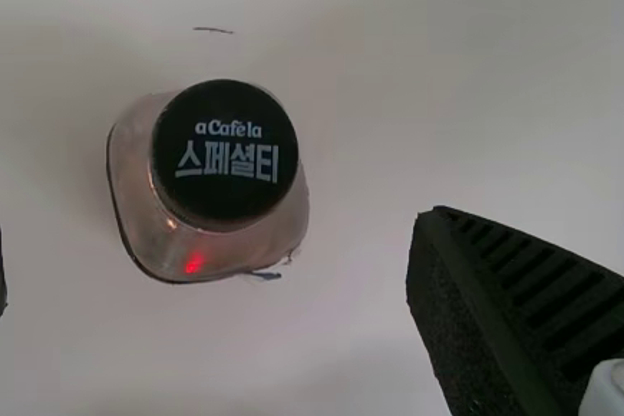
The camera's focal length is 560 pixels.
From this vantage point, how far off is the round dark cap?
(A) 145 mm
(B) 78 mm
A
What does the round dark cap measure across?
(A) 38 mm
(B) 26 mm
A
